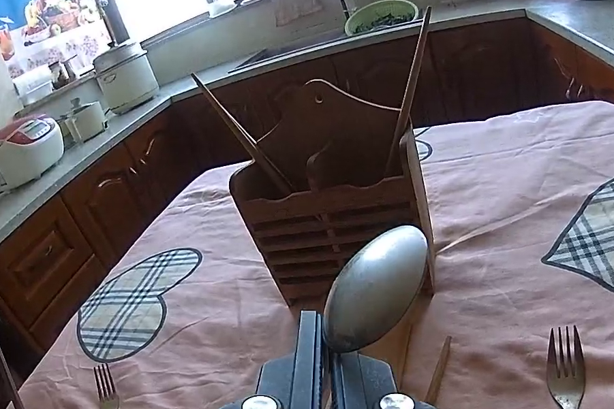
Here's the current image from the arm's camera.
Let's figure out how wide the metal spoon at pixel (373, 292) is.
0.020 meters.
The metal spoon at pixel (373, 292) is how far from the camera?
A. 0.461 meters
B. 0.100 meters
C. 0.214 meters
B
